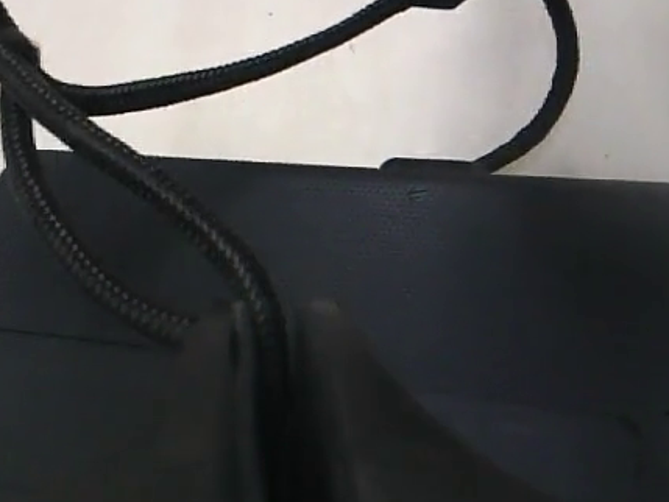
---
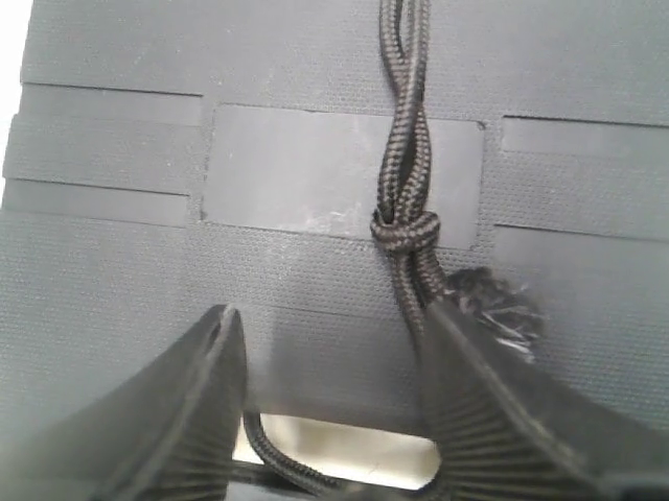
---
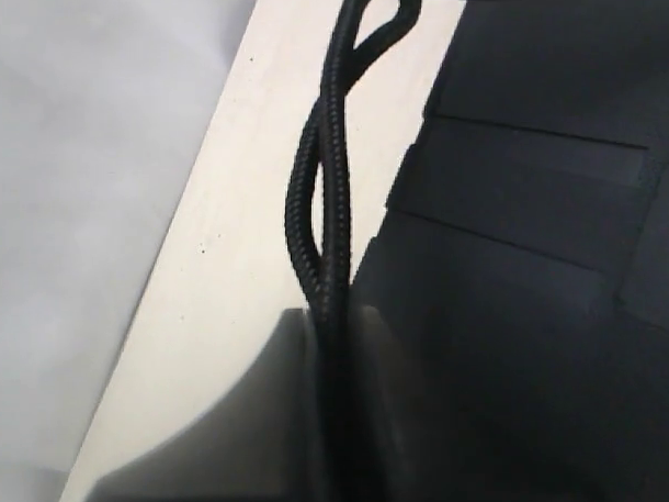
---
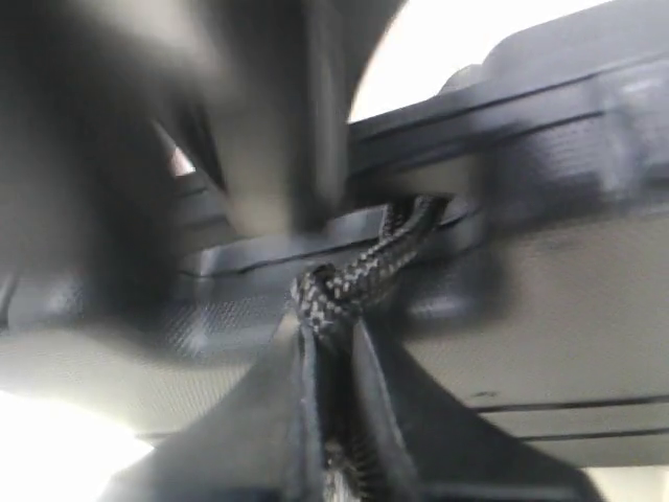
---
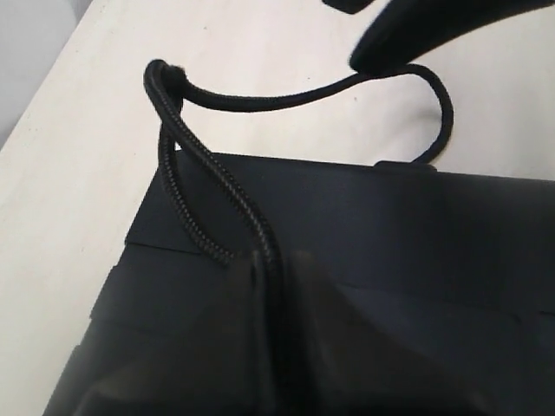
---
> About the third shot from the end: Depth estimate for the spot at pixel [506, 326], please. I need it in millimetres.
162 millimetres.
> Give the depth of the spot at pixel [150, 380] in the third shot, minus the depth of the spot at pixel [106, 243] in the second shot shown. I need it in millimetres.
151 millimetres.
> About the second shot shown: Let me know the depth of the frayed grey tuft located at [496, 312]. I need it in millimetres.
163 millimetres.
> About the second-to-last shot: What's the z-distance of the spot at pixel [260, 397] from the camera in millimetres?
77 millimetres.
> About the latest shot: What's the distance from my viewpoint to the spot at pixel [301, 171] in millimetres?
211 millimetres.
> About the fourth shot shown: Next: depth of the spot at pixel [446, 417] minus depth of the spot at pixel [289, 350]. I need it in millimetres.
-23 millimetres.
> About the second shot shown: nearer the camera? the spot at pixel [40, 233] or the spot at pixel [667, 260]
The spot at pixel [667, 260].
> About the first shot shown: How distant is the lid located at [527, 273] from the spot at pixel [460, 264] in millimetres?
16 millimetres.
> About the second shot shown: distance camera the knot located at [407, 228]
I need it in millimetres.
166 millimetres.
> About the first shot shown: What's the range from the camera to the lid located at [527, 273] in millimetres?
189 millimetres.
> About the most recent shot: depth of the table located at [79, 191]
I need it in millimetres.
325 millimetres.
